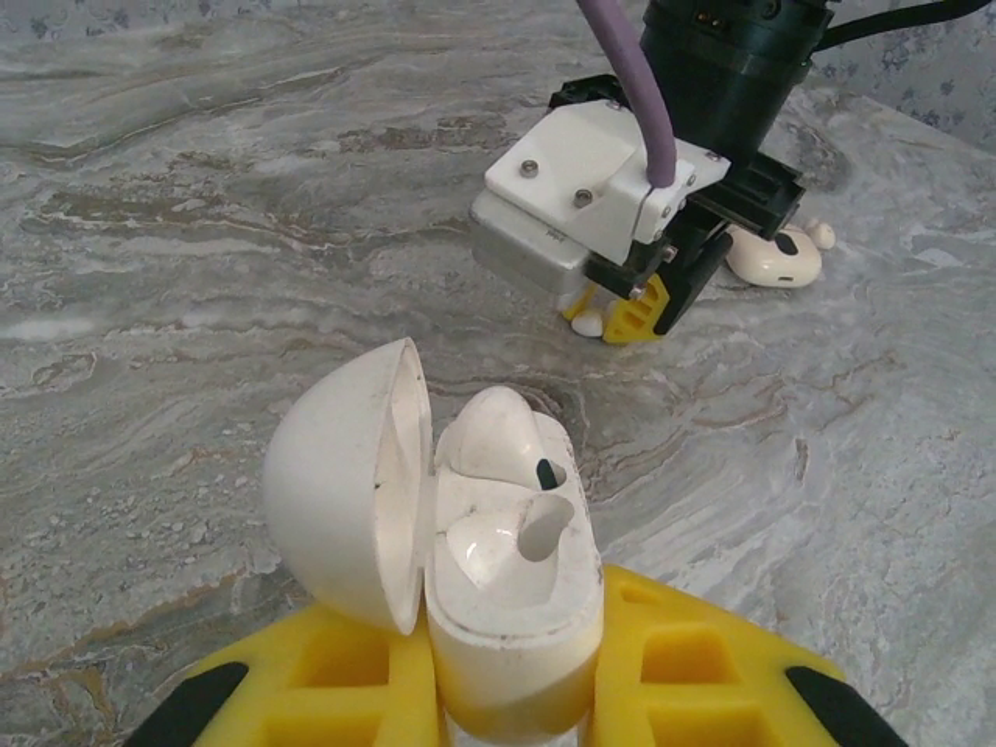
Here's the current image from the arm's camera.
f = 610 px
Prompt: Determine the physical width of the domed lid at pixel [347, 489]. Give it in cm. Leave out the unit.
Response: 2

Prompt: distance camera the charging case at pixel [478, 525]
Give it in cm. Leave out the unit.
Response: 7

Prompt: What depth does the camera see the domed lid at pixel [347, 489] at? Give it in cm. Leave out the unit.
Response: 6

